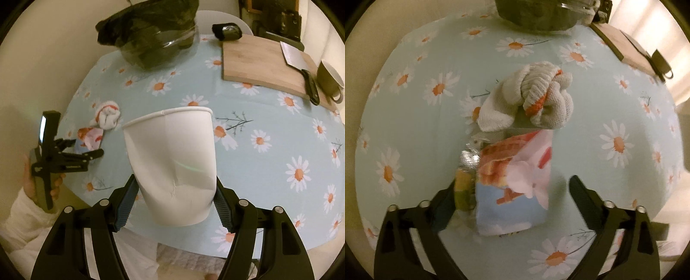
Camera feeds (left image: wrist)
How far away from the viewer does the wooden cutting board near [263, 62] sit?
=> 0.221 metres
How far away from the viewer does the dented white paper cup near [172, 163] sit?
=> 0.084 metres
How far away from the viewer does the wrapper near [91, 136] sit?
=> 0.270 metres
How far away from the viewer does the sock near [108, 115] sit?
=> 0.263 metres
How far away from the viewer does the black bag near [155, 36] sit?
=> 0.206 metres
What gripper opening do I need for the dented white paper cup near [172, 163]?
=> 0.060 metres
